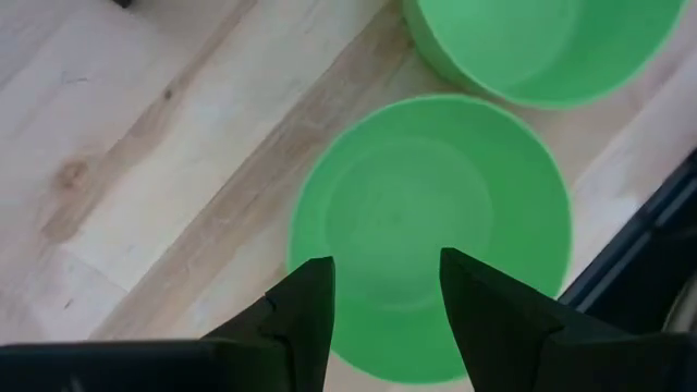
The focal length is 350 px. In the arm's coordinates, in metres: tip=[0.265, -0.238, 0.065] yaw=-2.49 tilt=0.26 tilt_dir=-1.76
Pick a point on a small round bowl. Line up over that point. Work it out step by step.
Small round bowl: pixel (437, 179)
Going straight down, the gripper lands at: (344, 211)
Gap right in the image ≈ 0.049 m
Gap up in the image ≈ 0.015 m
Image right, in the arm's axes = (cos(yaw), sin(yaw)) = (cos(-2.49), sin(-2.49)) = (-0.795, -0.606)
Image up, in the arm's axes = (-sin(yaw), cos(yaw)) = (0.606, -0.795)
Move = gap right × image right + gap up × image up = 0.049 × (-0.795, -0.606) + 0.015 × (0.606, -0.795) = (-0.030, -0.042) m
New position = tip + move = (0.265, -0.238) + (-0.030, -0.042) = (0.235, -0.280) m
Distance to move = √((-0.030)² + (-0.042)²) = 0.052 m
Lined up before moving (within 0.02 m)? 0.052 ≥ 0.02, so no
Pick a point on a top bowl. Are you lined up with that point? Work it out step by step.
Top bowl: pixel (550, 52)
Going straight down, the gripper lands at: (344, 211)
Gap right in the image ≈ 0.119 m
Gap up in the image ≈ 0.083 m
Image right, in the arm's axes = (cos(yaw), sin(yaw)) = (cos(-2.49), sin(-2.49)) = (-0.795, -0.606)
Image up, in the arm's axes = (-sin(yaw), cos(yaw)) = (0.606, -0.795)
Move = gap right × image right + gap up × image up = 0.119 × (-0.795, -0.606) + 0.083 × (0.606, -0.795) = (-0.044, -0.138) m
New position = tip + move = (0.265, -0.238) + (-0.044, -0.138) = (0.221, -0.376) m
Distance to move = √((-0.044)² + (-0.138)²) = 0.145 m
Lined up (within 0.02 m)? 0.145 ≥ 0.02, so no
